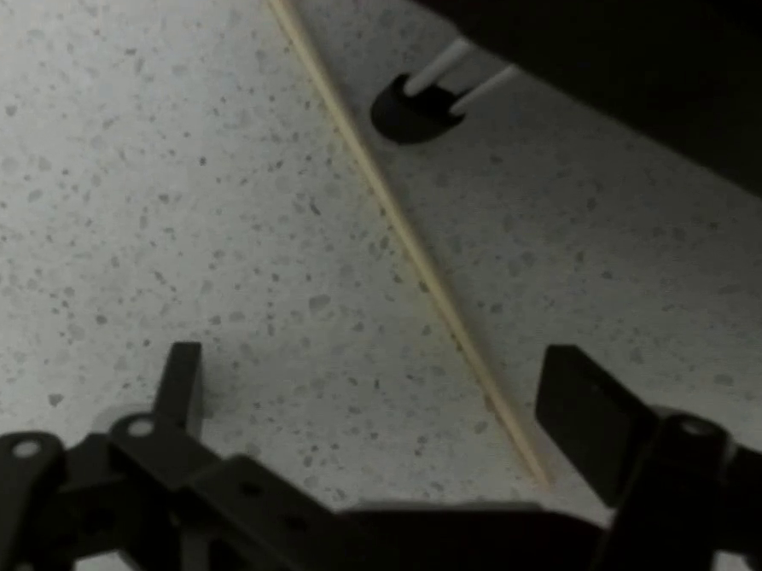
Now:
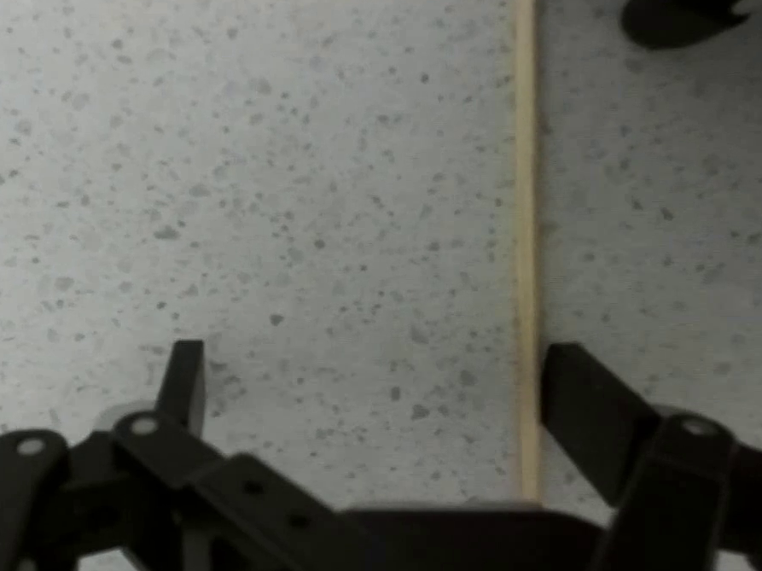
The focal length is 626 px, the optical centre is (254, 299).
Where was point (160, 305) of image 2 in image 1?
out of view
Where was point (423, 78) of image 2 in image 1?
[203, 160]
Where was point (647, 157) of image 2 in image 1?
[404, 237]
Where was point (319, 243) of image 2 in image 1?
[105, 318]
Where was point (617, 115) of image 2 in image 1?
[376, 200]
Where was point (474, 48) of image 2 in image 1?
[249, 136]
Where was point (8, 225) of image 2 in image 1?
out of view
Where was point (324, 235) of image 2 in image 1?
[110, 309]
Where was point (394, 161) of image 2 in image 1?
[178, 238]
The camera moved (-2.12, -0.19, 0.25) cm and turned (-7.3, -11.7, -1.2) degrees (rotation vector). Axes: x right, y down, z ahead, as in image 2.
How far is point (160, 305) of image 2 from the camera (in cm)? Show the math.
Match in image 1: out of view, so can't triangulate
Estimated depth ~ 16.1 cm
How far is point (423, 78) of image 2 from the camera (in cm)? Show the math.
Match in image 1: (203, 160)
Lens distortion: small
Corrected for the turn = (203, 160) rotated by (7.3, 11.7, 1.2) degrees = (336, 73)
Shift in x = 336 - 423 = -87 px
Pixels from centre = 336 - 254 = 82 px
Depth = (focal length * move right - pixels from centre * move ahead) / shift = (626 * (-2.12) - 82 * 0.25) / (-87) = (-1327.12 - 20.5) / (-87) = -1347.62 / (-87) = 15.5 cm
